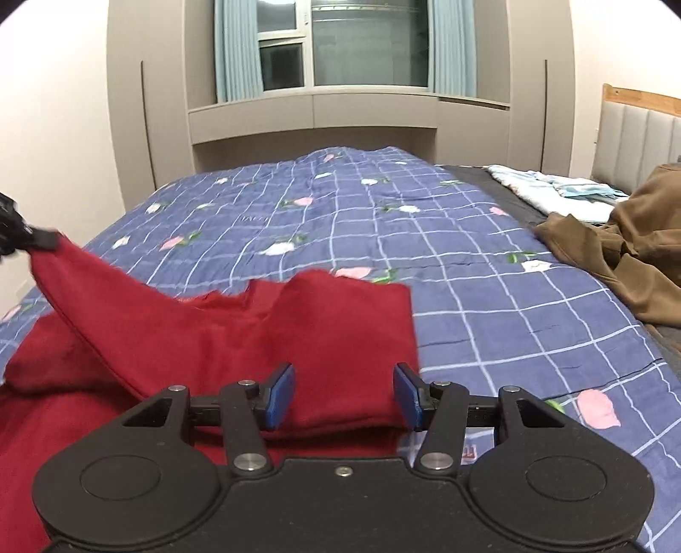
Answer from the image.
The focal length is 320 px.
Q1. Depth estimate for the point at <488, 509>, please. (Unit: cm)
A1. 4.1 cm

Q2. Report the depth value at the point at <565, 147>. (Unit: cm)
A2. 158.2 cm

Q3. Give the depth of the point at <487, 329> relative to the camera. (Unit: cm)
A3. 27.0 cm

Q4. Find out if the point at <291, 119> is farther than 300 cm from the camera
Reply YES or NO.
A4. NO

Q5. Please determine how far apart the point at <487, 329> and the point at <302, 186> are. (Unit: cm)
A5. 67.6 cm

